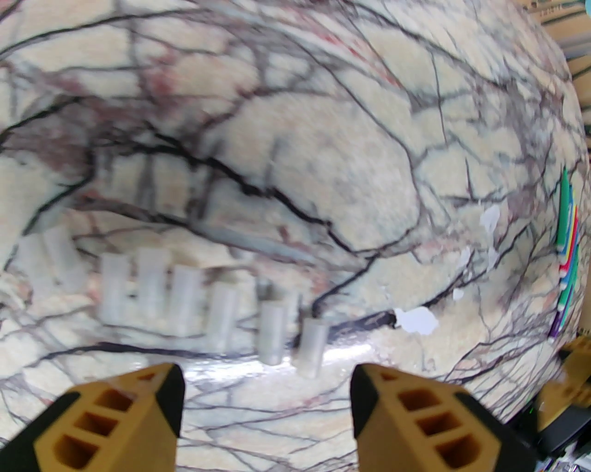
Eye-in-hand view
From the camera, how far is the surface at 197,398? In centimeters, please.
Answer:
16.2 centimeters.
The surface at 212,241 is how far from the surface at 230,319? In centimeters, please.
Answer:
4.4 centimeters.
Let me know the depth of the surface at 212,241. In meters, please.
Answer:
0.160 meters.
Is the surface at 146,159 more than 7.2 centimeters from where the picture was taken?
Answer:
Yes.
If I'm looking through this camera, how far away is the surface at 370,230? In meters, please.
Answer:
0.182 meters.
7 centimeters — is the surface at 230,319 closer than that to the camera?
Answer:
No.
